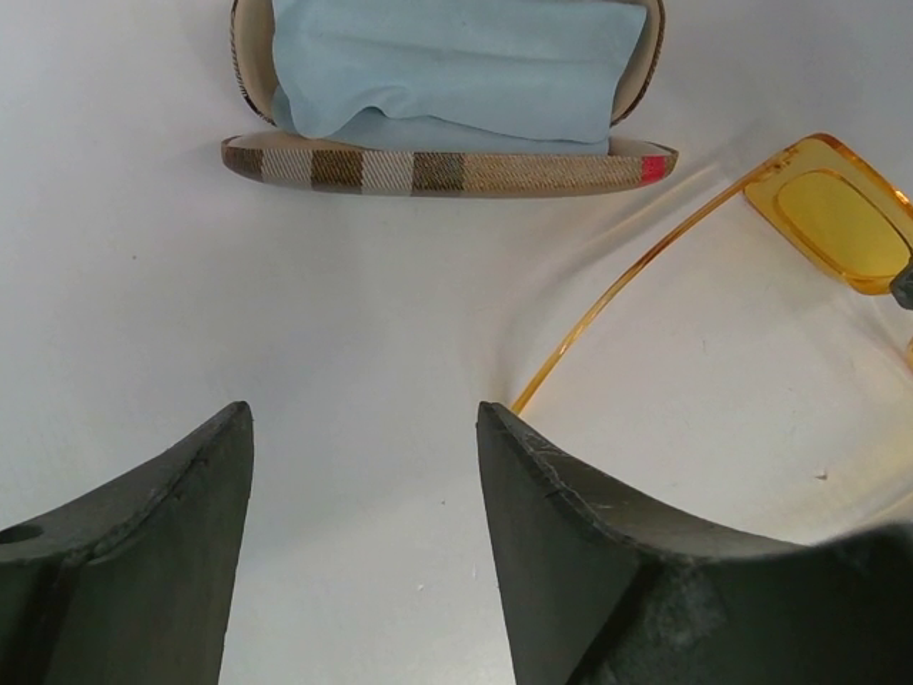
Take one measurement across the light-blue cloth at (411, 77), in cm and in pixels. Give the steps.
Actual size ≈ 13.0 cm
Edges: (278, 77), (619, 77)
Size in the image = 619 - 278 = 341 px
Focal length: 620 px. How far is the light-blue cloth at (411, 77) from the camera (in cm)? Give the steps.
Distance from the camera = focal length * actual size / size in the image = 620 * 13.0 / 341 = 23.6 cm
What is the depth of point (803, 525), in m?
0.225
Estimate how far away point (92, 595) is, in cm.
6.3
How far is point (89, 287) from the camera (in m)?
0.243
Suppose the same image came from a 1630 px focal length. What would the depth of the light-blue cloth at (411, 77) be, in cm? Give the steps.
Distance from the camera = focal length * actual size / size in the image = 1630 * 13.0 / 341 = 62.1 cm
